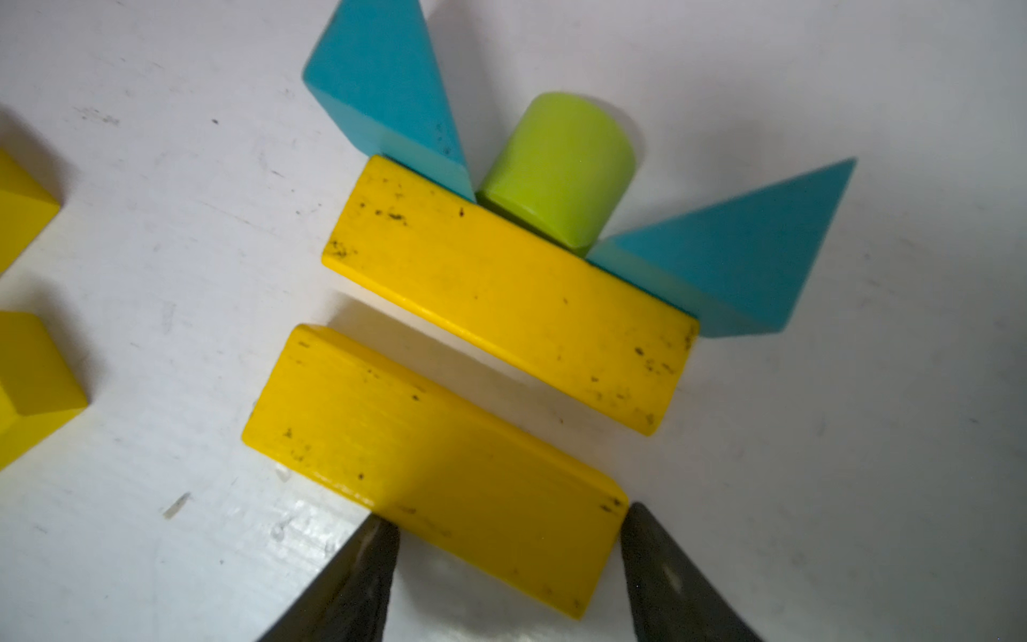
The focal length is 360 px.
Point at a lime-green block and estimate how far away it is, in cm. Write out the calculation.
Location: (556, 167)
Edges: (510, 136), (618, 202)
Span in the image = sqrt((618 - 510)**2 + (202 - 136)**2) = 127 px
Physical span ~ 3.3 cm
Distance from the camera = focal length * physical span / span in the image = 360 * 3.3 / 127 = 9.4 cm
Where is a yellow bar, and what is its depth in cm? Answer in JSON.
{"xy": [510, 289], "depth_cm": 8.8}
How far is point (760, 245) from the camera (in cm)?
7.6
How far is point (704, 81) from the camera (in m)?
0.108
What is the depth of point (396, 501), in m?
0.085
